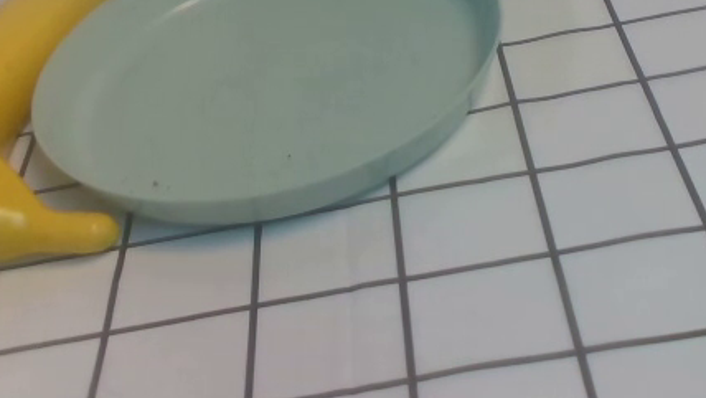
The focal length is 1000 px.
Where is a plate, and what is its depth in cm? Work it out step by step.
Position in the image: (272, 75)
Edges: (35, 125), (497, 28)
Size in the image = √((497 − 35)² + (125 − 28)²) = 472 px
Actual size ≈ 18.4 cm
Depth = focal length × actual size / size in the image = 1000 × 18.4 / 472 = 39.0 cm
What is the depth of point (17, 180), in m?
0.356
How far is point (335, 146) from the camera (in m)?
0.375
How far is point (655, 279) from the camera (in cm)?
30.5
